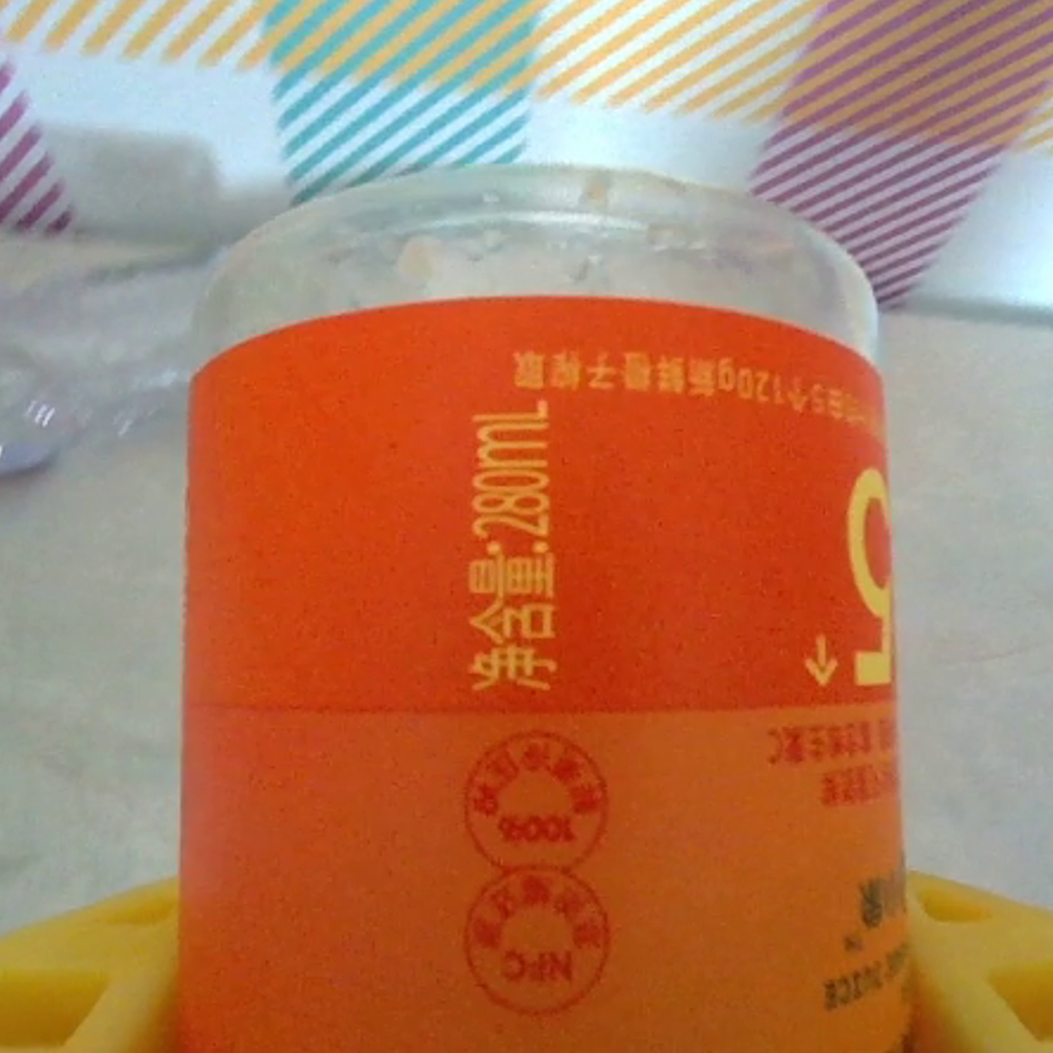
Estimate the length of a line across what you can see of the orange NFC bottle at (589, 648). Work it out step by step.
True size ~ 5.1 cm
Endpoints: (188, 648), (892, 648)
Apparent size = 892 - 188 = 704 px
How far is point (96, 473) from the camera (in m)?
0.328
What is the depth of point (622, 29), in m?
0.296
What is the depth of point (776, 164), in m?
0.343
